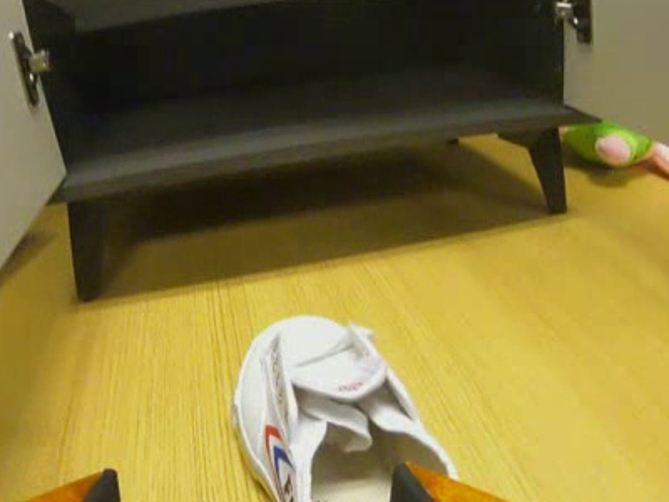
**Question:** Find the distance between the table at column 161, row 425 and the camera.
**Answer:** approximately 29.4 cm

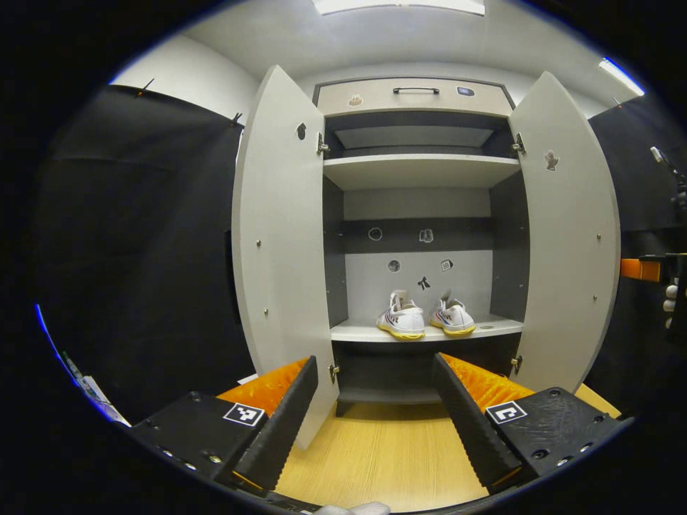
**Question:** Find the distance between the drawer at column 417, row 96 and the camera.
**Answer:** approximately 40.1 cm

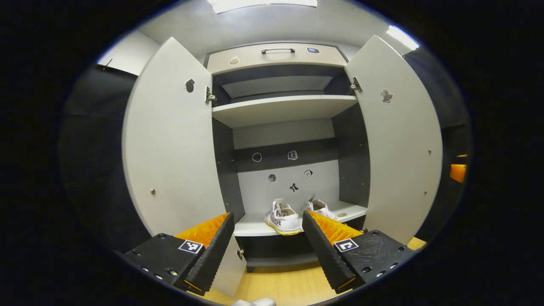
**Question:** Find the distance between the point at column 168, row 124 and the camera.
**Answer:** approximately 17.6 cm

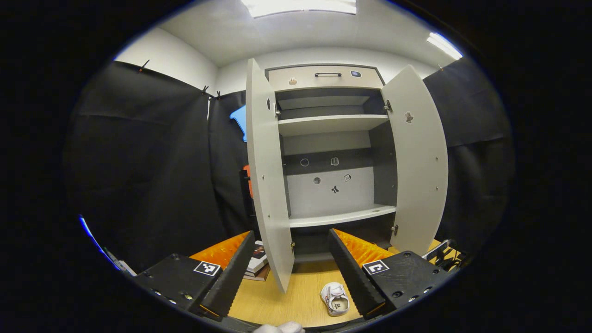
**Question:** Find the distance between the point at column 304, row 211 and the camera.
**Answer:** approximately 78.5 cm

